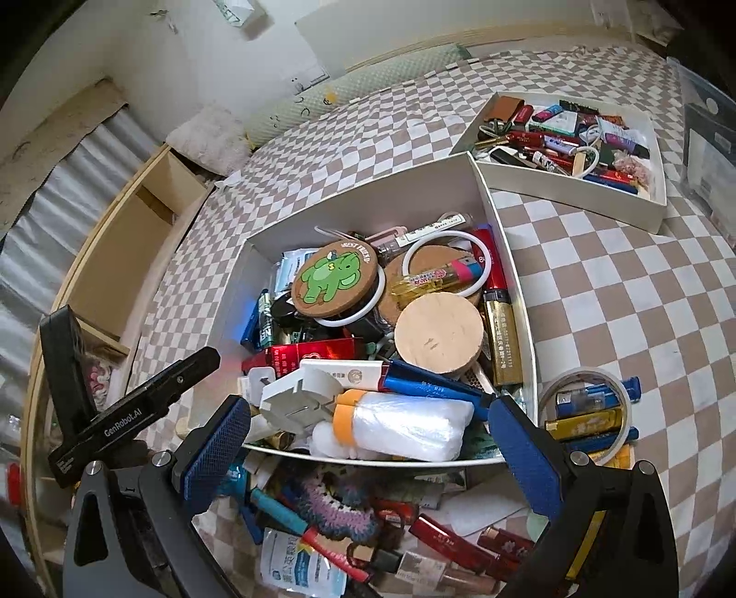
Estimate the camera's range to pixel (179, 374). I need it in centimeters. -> Its depth is about 14.7 cm.
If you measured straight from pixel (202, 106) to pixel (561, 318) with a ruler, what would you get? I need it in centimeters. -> The distance is about 145.6 cm.
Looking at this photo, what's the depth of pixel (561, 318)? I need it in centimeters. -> Looks like 22.7 cm.
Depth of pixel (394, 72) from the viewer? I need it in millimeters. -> I'd estimate 680 mm.
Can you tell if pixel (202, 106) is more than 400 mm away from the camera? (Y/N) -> Y.
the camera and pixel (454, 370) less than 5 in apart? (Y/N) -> N.
